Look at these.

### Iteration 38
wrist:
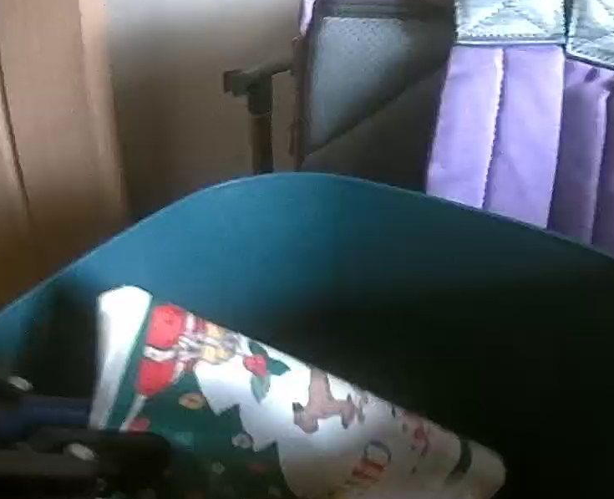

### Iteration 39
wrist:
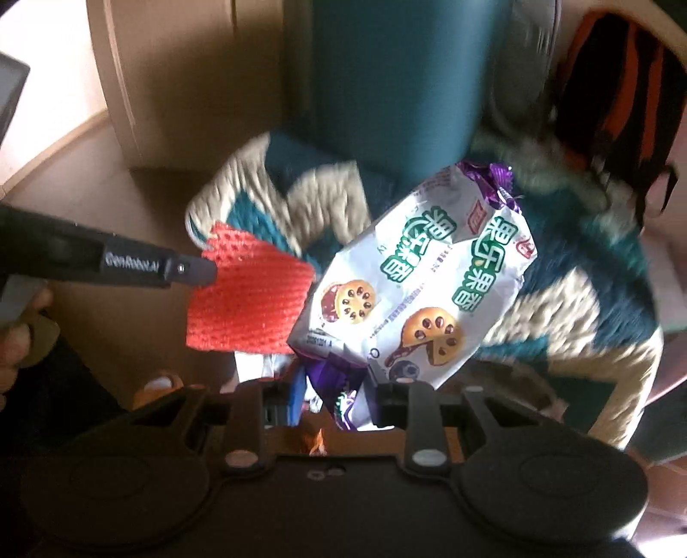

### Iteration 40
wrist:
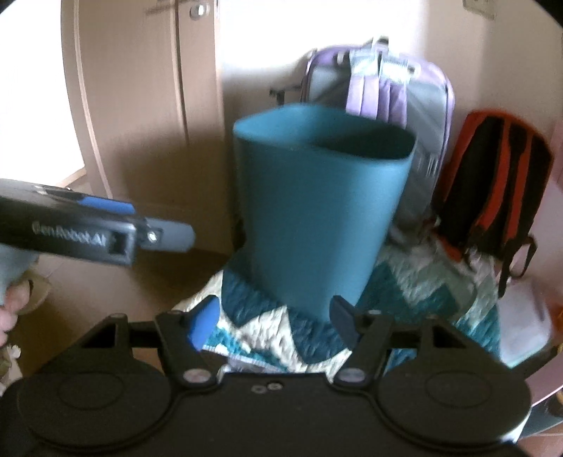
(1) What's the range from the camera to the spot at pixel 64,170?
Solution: 85.4 inches
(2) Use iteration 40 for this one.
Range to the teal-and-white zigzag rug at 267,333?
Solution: 16.7 inches
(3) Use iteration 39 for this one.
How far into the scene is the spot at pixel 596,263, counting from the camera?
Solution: 11.2 inches
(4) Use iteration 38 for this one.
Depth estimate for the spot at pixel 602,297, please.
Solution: 9.2 inches
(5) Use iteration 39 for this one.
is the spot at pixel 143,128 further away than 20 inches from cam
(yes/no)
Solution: yes
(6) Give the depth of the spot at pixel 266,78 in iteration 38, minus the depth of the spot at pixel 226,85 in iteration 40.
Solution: -9.3 inches
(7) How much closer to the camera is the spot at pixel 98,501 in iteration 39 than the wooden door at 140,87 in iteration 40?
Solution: 26.6 inches
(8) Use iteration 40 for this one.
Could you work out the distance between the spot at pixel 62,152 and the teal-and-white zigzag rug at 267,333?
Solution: 117.2 inches
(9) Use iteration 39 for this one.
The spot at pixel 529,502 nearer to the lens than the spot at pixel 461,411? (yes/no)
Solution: yes
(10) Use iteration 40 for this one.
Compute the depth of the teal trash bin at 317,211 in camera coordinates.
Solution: 11.1 inches
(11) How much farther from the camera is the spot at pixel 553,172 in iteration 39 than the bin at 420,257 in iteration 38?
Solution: 3.3 inches
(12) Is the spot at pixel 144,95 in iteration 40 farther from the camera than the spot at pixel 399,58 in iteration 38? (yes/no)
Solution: yes
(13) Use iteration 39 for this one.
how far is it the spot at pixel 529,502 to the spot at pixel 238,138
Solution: 38.9 inches
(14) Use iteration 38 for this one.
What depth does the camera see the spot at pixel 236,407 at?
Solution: 7.3 inches
